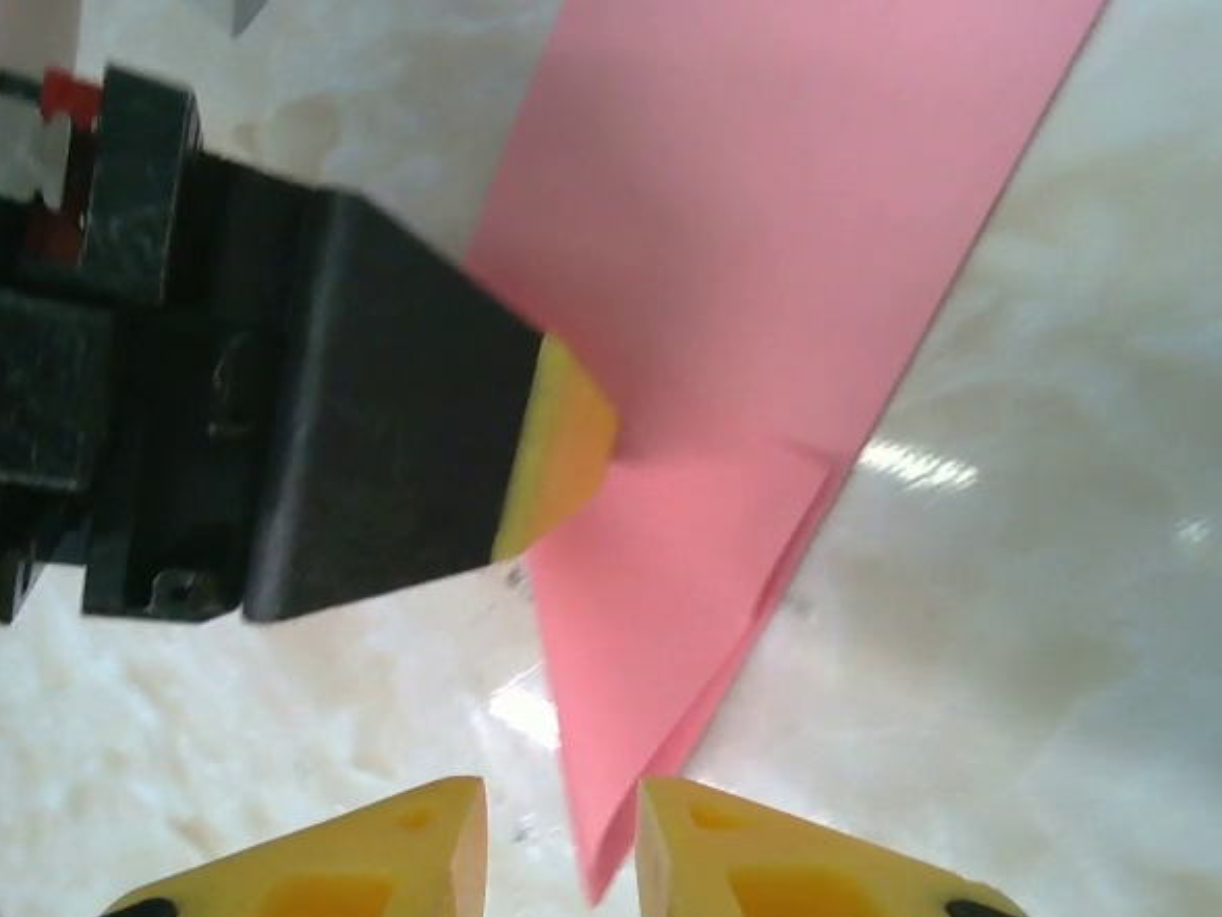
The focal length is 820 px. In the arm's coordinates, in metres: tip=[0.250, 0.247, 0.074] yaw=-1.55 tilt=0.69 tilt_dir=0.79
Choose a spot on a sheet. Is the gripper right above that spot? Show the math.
Sheet: at (787, 229)
Going straight down, the gripper lands at: (740, 703)
Offset right in the image ≈ 0.011 m
Offset up in the image ≈ 0.086 m
Image right, in the arm's axes = (cos(yaw), sin(yaw)) = (cos(-1.55), sin(-1.55)) = (0.021, -1.000)
Image up, in the arm's axes = (-sin(yaw), cos(yaw)) = (1.000, 0.021)
Move = offset right × image right + offset up × image up = 0.011 × (0.021, -1.000) + 0.086 × (1.000, 0.021) = (0.086, -0.009) m
New position = tip + move = (0.250, 0.247) + (0.086, -0.009) = (0.336, 0.238) m
Distance to move = √(0.086² + (-0.009)²) = 0.086 m
Lined up (within 0.02 m)? 0.086 ≥ 0.02, so no
